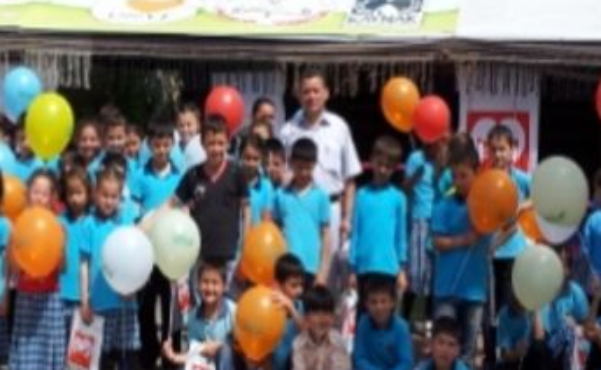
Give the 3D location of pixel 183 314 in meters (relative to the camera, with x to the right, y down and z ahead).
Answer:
(-0.75, 0.83, 8.01)

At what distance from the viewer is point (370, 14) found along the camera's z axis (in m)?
11.0

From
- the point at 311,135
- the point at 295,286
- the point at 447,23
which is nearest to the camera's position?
the point at 295,286

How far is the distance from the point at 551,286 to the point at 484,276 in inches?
21.5

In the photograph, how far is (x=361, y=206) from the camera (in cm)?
759

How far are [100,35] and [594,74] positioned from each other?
424 centimetres

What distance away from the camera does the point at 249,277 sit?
23.3 ft

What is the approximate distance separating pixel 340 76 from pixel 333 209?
2.84 meters

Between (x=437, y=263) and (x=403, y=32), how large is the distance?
337 cm

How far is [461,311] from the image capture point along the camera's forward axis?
771cm

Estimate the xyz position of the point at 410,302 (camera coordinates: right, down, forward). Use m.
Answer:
(0.80, 0.86, 9.24)

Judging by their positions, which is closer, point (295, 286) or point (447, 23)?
point (295, 286)

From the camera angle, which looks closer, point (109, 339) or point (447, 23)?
point (109, 339)

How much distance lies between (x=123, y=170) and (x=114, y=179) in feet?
0.79

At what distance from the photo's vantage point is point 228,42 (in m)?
10.9

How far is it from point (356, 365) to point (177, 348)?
1732 mm

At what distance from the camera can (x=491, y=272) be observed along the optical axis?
784cm

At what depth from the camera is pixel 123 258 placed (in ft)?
21.8

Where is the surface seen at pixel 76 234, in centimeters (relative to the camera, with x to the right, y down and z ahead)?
(-128, 28, 706)

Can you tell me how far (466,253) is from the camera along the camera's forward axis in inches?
299

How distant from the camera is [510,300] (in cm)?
772

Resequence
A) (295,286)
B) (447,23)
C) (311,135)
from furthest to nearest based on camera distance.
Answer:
(447,23)
(311,135)
(295,286)

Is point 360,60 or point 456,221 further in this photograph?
point 360,60
